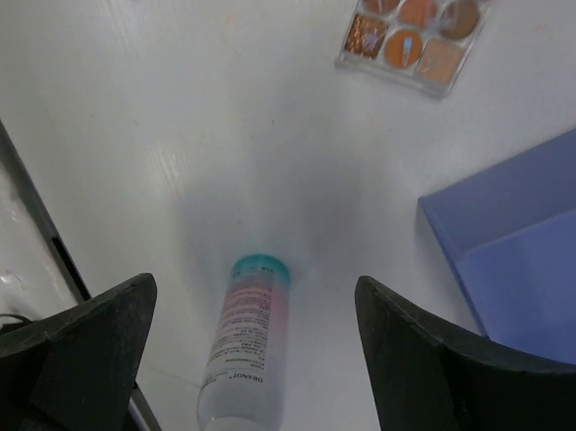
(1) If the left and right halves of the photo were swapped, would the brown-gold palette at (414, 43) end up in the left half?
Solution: yes
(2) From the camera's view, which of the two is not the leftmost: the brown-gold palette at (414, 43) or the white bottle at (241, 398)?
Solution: the brown-gold palette
